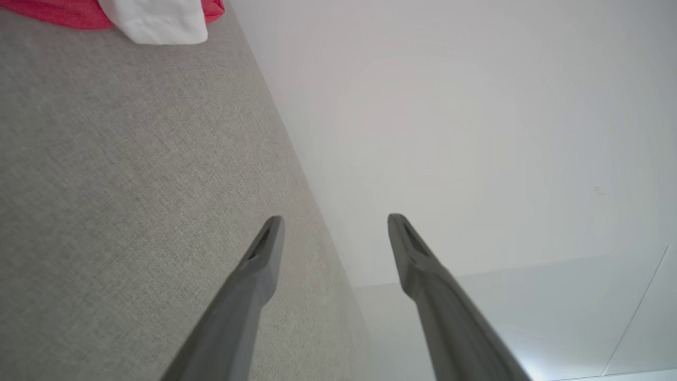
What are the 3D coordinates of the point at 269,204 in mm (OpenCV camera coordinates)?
(-75, 23, 292)

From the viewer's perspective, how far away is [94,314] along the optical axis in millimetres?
128

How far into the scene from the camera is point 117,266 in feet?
0.464

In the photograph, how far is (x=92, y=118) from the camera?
0.468ft

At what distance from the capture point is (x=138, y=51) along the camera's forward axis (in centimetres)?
17.8

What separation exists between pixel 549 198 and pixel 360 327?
555mm

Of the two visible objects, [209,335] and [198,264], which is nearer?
[209,335]

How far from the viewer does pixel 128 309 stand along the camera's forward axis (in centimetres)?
14.3

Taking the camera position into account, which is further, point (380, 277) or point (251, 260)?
point (380, 277)

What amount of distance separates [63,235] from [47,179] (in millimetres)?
29

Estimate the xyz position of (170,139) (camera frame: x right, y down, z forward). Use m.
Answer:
(-0.121, -0.032, 0.187)

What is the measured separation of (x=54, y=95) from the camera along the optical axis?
5.00 inches

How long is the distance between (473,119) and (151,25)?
555 millimetres

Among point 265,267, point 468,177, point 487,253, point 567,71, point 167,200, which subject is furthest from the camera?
point 487,253

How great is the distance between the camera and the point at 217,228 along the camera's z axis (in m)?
0.212

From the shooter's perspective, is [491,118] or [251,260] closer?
[251,260]

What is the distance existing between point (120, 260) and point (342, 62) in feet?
1.547

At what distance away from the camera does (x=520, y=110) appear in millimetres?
522

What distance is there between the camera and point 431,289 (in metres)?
0.070

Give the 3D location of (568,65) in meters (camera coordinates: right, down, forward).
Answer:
(0.433, -0.222, 0.466)

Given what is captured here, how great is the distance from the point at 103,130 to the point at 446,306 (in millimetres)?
193

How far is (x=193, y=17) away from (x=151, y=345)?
0.671ft

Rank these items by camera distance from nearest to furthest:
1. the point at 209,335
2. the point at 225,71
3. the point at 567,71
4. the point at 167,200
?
the point at 209,335 < the point at 167,200 < the point at 225,71 < the point at 567,71
